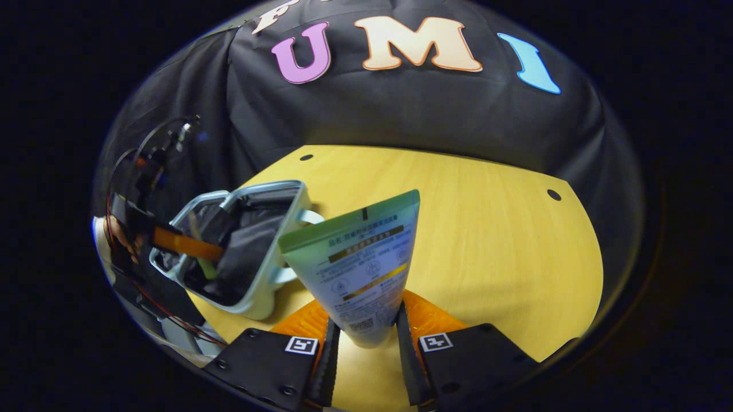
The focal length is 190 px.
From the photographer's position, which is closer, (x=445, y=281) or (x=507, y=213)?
(x=445, y=281)

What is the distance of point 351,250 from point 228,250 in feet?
1.316

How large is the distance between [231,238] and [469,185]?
2.031 feet

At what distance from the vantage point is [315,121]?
0.670 m

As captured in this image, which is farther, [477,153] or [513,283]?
[477,153]

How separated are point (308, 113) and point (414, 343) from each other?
32.86 inches

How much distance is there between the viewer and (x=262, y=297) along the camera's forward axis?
0.669 feet

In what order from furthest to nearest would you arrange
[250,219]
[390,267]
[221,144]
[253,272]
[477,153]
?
[221,144]
[477,153]
[250,219]
[253,272]
[390,267]

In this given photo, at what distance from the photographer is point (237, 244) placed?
0.332 meters

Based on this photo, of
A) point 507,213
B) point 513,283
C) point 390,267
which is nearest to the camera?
point 390,267

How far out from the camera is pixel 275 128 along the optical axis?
29.80 inches

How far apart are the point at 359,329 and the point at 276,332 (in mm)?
48

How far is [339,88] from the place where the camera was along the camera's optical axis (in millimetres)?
527

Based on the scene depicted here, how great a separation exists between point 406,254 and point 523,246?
359mm

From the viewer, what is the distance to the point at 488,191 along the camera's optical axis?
16.31 inches

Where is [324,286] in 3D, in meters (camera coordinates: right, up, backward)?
(-0.016, -0.032, -0.063)

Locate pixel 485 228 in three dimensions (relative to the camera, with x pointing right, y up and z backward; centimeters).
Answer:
(24.4, -4.0, -32.5)

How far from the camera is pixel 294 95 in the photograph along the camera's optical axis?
0.591 meters

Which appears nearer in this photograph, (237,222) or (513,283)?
(513,283)

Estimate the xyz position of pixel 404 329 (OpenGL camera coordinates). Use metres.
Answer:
(0.021, -0.076, -0.083)

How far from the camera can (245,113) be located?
69.8cm

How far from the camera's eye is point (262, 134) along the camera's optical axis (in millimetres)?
797

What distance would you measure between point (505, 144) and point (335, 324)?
2.300 ft
